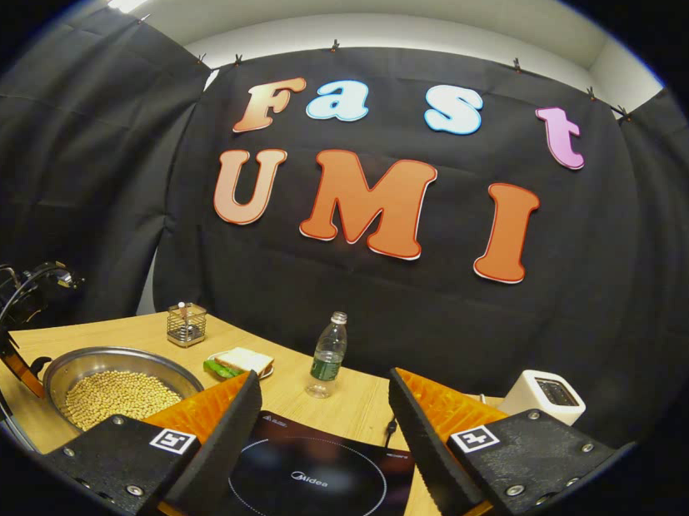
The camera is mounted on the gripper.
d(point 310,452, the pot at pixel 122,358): 37.9 cm
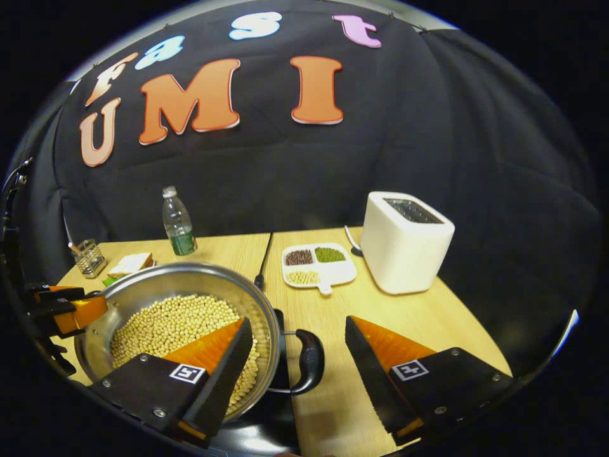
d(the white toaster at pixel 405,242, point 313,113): 46.3 cm
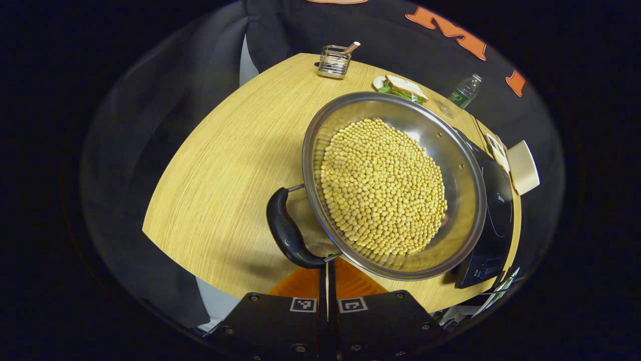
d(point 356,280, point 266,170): 17.3 cm
